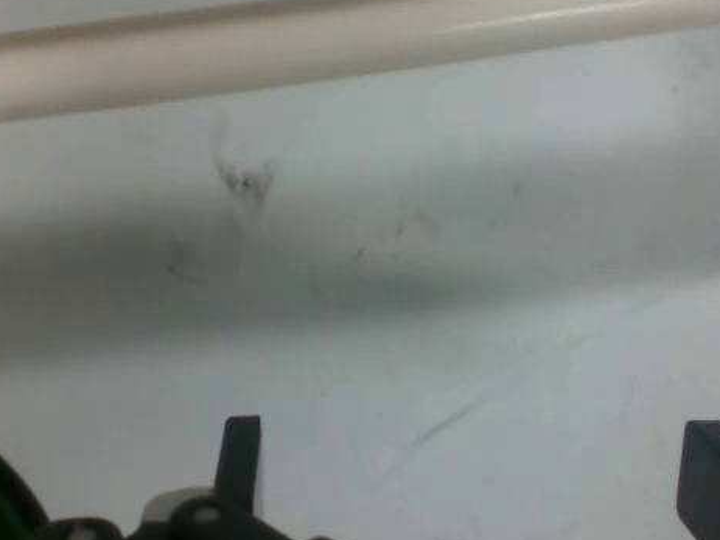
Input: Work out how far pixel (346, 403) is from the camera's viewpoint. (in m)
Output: 0.312 meters
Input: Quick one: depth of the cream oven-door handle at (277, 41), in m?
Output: 0.212 meters
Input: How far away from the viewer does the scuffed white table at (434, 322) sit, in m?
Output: 0.313 meters
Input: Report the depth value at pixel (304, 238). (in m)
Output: 0.319 meters
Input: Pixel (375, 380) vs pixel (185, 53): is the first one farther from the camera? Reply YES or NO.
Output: YES
